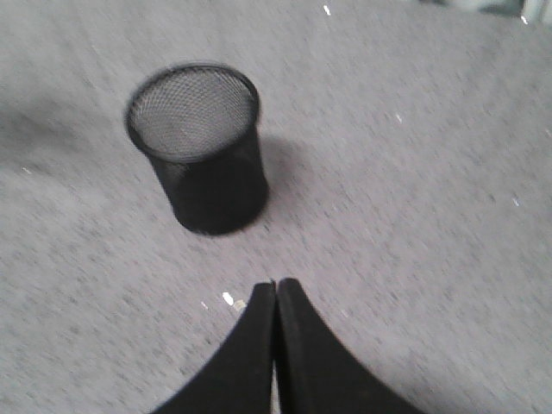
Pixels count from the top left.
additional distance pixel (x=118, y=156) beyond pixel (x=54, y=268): 6.4 cm
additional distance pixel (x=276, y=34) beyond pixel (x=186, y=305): 18.6 cm
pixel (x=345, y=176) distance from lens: 36.5 cm
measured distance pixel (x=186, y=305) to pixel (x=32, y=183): 19.1 cm
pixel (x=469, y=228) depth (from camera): 32.9 cm
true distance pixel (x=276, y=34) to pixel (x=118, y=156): 23.0 cm
